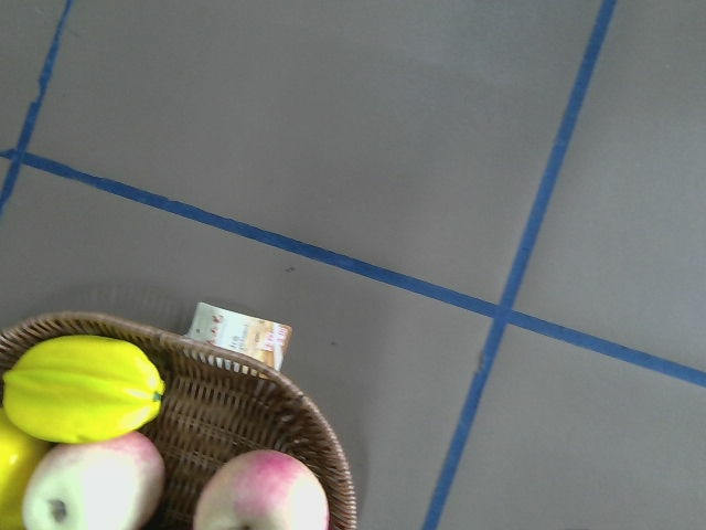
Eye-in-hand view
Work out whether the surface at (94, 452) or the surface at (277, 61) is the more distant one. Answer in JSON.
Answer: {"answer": "surface at (277, 61)"}
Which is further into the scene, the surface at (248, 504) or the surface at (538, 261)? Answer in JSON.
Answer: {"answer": "surface at (538, 261)"}
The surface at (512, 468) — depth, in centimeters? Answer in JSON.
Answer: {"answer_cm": 36.6}
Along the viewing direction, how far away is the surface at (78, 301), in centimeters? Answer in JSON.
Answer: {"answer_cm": 40.0}
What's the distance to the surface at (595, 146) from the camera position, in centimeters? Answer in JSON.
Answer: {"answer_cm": 36.7}
